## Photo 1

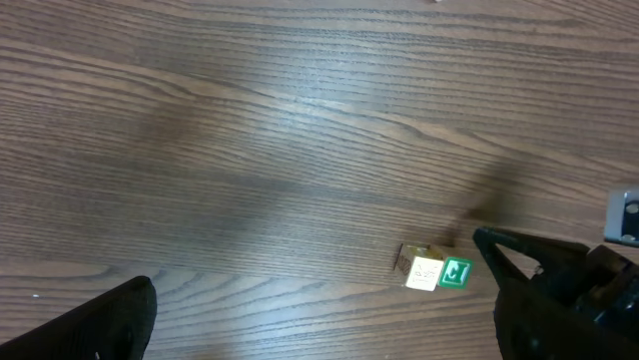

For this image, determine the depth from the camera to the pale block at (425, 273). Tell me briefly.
Approximately 29.3 centimeters.
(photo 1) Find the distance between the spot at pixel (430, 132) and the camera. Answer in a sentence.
The camera is 29.7 centimeters from the spot at pixel (430, 132).
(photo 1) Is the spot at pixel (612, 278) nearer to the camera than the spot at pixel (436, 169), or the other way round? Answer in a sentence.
I'd say the spot at pixel (612, 278).
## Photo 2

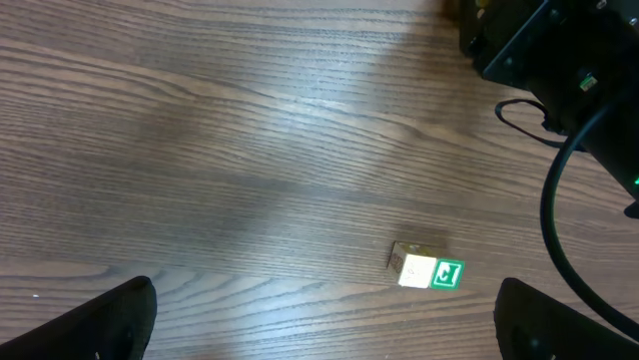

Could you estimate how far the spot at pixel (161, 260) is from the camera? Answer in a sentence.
I'd say 27.3 centimeters.
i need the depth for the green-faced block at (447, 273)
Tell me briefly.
Depth: 29.7 centimeters.
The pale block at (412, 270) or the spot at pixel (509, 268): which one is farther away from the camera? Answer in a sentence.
It's the spot at pixel (509, 268).
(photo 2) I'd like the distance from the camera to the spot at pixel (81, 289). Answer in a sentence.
It's 26.5 centimeters away.
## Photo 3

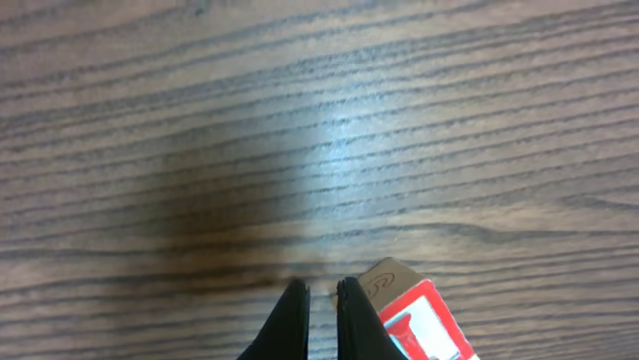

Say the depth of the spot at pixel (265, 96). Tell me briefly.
Roughly 12.2 centimeters from the viewpoint.
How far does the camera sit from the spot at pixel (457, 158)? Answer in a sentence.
The spot at pixel (457, 158) sits about 13.2 centimeters away.
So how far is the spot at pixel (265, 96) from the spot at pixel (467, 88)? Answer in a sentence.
The distance is about 8.2 centimeters.
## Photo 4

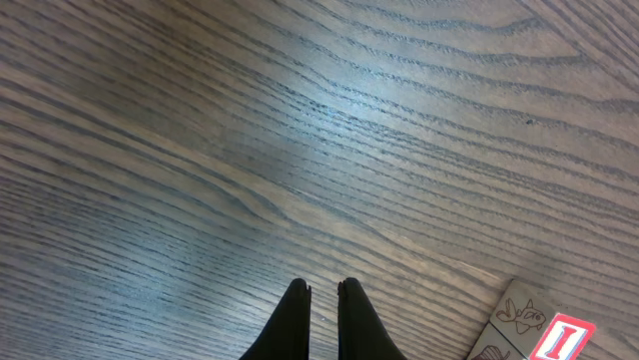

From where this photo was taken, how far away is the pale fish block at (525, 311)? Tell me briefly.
Somewhere near 17.4 centimeters.
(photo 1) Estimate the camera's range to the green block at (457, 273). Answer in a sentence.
I'd estimate 30.0 centimeters.
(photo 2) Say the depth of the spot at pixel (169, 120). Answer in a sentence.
It's roughly 25.1 centimeters from the lens.
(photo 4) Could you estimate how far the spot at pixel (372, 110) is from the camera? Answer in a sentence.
The spot at pixel (372, 110) sits about 14.6 centimeters away.
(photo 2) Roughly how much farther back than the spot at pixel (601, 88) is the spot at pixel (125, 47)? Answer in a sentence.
I'd say 6.4 centimeters.
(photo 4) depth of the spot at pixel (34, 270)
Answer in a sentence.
The depth is 13.9 centimeters.
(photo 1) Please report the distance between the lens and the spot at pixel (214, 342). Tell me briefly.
Around 30.0 centimeters.
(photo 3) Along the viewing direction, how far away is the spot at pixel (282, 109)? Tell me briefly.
Close to 12.3 centimeters.
